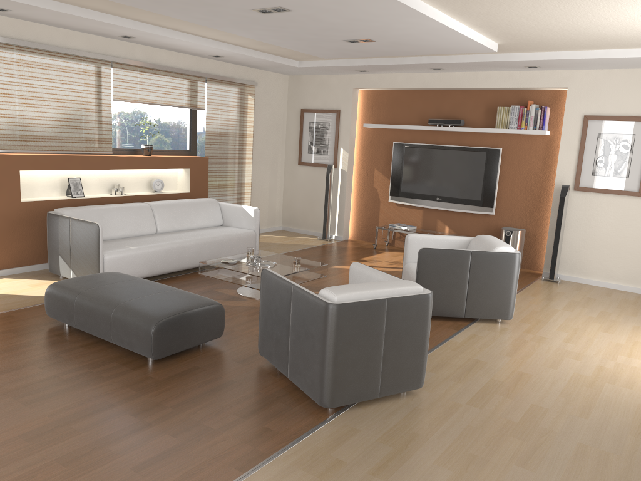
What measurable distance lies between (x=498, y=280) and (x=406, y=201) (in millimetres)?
3449

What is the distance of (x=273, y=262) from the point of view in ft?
18.2

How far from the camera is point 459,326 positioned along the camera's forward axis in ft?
15.8

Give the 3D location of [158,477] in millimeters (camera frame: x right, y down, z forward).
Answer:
(-723, 1059, 2481)

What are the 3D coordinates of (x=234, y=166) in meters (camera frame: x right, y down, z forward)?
(-1.27, -1.08, 8.18)

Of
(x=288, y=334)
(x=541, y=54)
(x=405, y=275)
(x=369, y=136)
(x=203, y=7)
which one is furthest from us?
(x=369, y=136)

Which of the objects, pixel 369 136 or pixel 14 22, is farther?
pixel 369 136

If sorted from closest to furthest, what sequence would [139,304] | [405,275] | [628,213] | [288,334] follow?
[288,334], [139,304], [405,275], [628,213]

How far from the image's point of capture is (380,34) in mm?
5128

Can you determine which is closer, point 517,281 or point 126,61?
point 517,281

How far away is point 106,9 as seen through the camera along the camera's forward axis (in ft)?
16.9

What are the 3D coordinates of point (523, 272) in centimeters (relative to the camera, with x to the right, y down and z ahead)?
(260, 41, 714)

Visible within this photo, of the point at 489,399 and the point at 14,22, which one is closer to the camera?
the point at 489,399

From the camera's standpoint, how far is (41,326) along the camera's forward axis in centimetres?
424

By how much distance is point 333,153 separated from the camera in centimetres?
858

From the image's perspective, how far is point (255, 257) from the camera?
17.8 feet

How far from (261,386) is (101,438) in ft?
3.27

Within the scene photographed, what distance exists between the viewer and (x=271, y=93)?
865 cm

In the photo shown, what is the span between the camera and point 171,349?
12.1ft

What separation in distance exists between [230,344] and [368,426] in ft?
4.69

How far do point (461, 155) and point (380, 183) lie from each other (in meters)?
1.36

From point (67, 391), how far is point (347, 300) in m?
1.72

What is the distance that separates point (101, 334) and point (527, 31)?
14.3 feet
